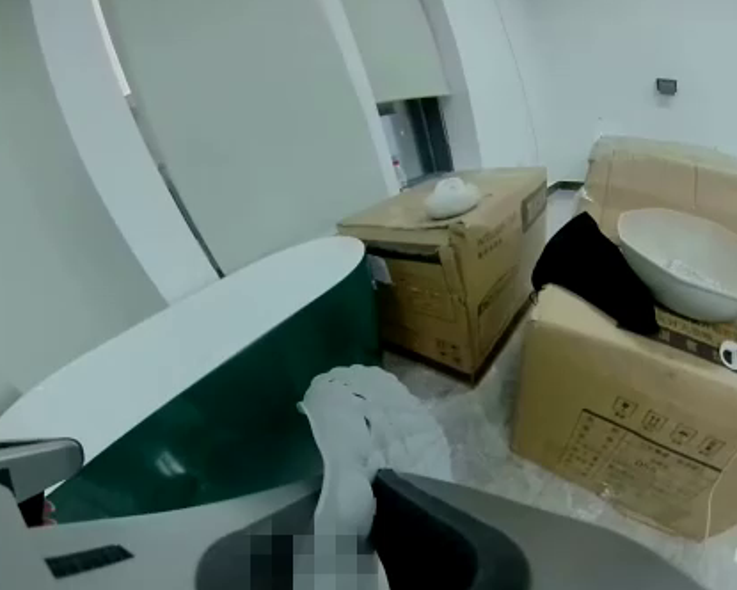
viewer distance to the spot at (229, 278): 89.5cm.
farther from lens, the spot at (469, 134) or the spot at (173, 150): The spot at (469, 134).
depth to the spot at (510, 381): 78.3cm.
